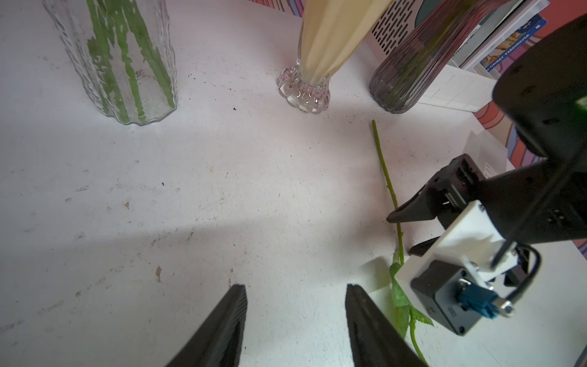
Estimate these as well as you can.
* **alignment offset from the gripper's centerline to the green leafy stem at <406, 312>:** 0.11 meters to the right / 0.12 meters down
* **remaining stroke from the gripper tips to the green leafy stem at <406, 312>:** 0.07 meters
